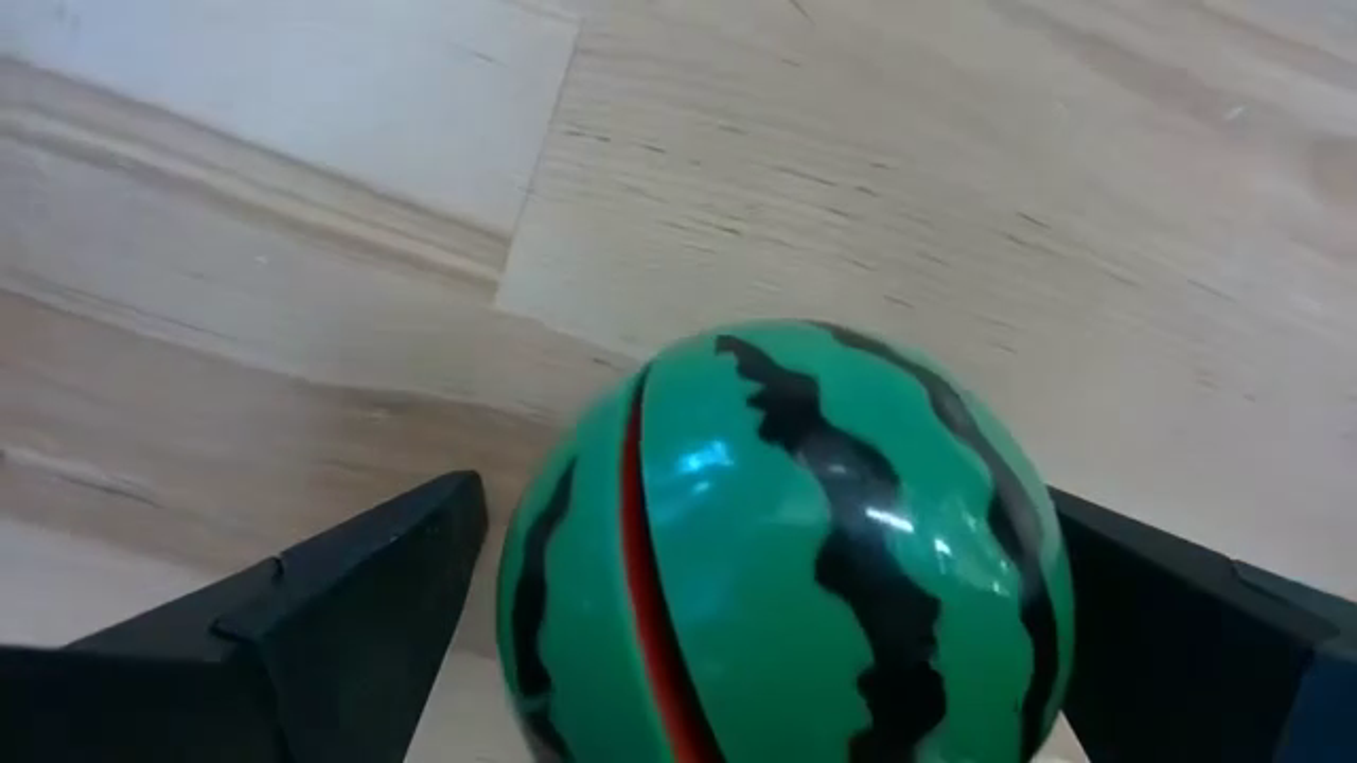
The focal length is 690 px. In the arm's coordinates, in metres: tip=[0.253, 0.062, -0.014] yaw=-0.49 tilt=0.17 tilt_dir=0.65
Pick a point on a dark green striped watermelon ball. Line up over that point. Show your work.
Dark green striped watermelon ball: at (785, 560)
Spot straight below the gripper: (747, 507)
Error right in the picture ≈ -0.003 m
Error up in the picture ≈ 0.013 m (measured parallel to the ground, though from here the point appears below the landing spot)
Picture right, in the arm's axes = (cos(yaw), sin(yaw)) = (cos(-0.49), sin(-0.49)) = (0.882, -0.471)
Picture up, in the arm's axes = (-sin(yaw), cos(yaw)) = (0.471, 0.882)
Move = error right × picture right + error up × picture up = -0.003 × (0.882, -0.471) + 0.013 × (0.471, 0.882) = (0.003, 0.013) m
Goal = tip + move = (0.253, 0.062) + (0.003, 0.013) = (0.256, 0.075) m
Distance to move = √(0.003² + 0.013²) = 0.013 m
Lined up to begin with (within 0.02 m)? 0.013 < 0.02, so yes
